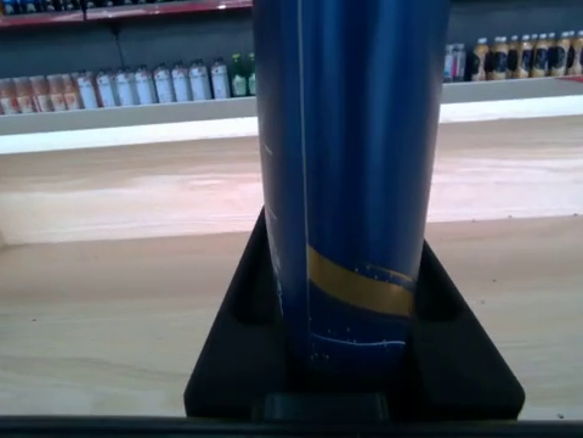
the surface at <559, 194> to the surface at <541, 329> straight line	0.262 metres
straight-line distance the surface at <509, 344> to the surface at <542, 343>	0.029 metres
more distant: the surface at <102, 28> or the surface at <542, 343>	The surface at <102, 28>
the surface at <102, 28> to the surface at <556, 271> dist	2.182 metres
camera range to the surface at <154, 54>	2.015 metres
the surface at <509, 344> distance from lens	0.349 metres
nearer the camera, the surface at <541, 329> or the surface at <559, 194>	The surface at <541, 329>
